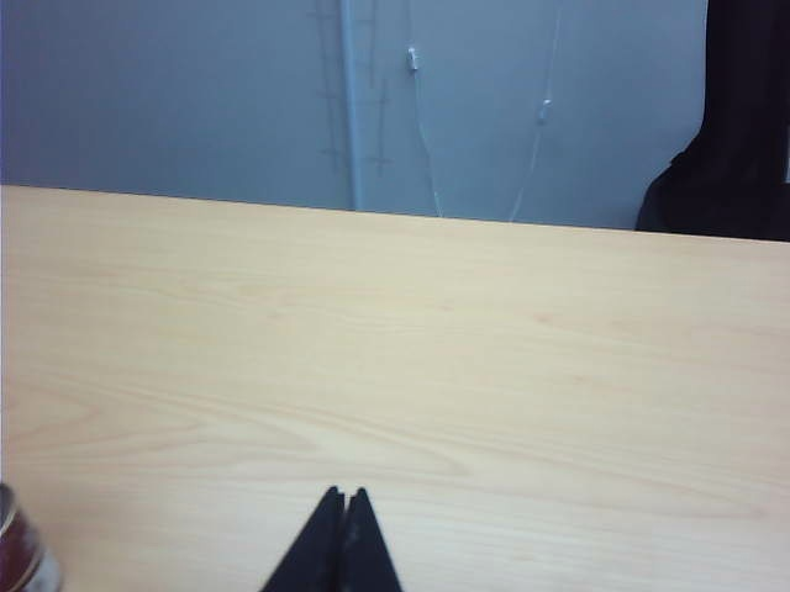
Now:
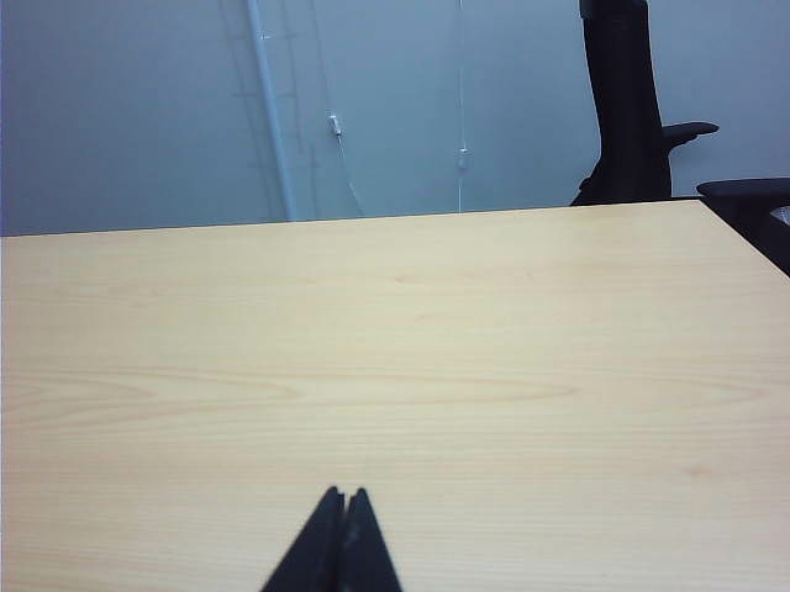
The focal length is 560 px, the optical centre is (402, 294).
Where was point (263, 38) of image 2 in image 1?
out of view
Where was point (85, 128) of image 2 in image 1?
[150, 36]
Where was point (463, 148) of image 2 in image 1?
[547, 99]
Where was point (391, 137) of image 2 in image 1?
[471, 79]
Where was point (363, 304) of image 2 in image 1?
[512, 348]
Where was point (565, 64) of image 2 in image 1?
[675, 19]
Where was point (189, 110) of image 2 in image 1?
[259, 27]
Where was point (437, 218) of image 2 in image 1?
[568, 231]
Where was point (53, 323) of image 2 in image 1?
[189, 327]
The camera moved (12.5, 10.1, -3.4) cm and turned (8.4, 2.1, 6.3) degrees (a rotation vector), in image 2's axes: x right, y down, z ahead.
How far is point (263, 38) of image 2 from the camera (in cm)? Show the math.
Match in image 1: out of view, so can't triangulate
Depth ≈ 178.6 cm
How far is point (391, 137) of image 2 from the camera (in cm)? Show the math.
Match in image 1: (471, 79)
Lens distortion: small
Corrected for the turn = (471, 79) rotated by (-8.4, -2.1, -6.3) degrees = (429, 164)
Shift in x = 429 − 391 = 38 px
Pixels from centre = 429 − 402 = 27 px
Depth = (focal length × move right − pixels from centre × move ahead) / shift = (560 × 12.5 − 27 × (-3.4)) / 38 = (7000 − (-91.8)) / 38 = 7091.8 / 38 = 186.6 cm
